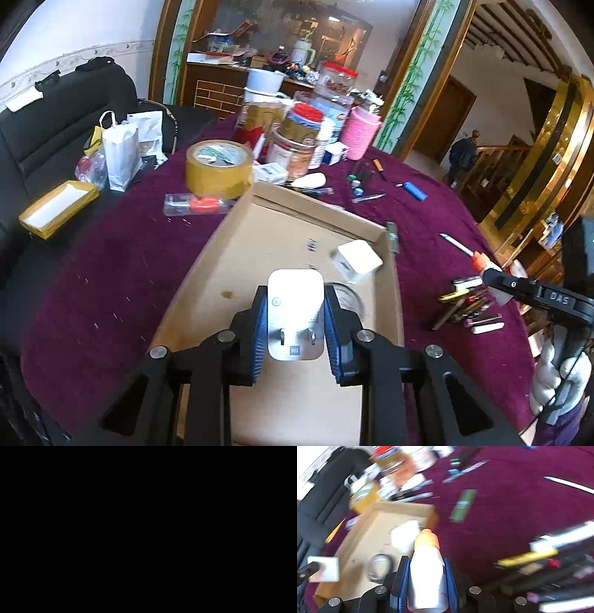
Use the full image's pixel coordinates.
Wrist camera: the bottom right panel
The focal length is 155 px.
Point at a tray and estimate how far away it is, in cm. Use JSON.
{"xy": [367, 522], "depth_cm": 39.6}
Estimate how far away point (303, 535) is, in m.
0.916
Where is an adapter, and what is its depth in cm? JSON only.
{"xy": [326, 568], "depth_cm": 21.8}
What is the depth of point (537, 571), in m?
0.161
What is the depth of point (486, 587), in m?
0.190
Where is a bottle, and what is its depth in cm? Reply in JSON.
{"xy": [426, 576], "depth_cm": 9.8}
